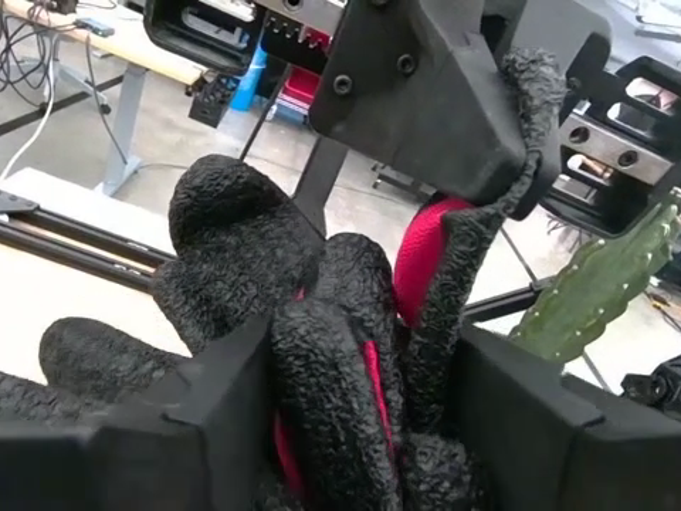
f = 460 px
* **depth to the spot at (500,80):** 9.7 centimeters
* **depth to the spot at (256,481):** 8.9 centimeters
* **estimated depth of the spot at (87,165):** 235.1 centimeters
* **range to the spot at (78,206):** 63.6 centimeters
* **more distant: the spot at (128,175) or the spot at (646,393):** The spot at (128,175)
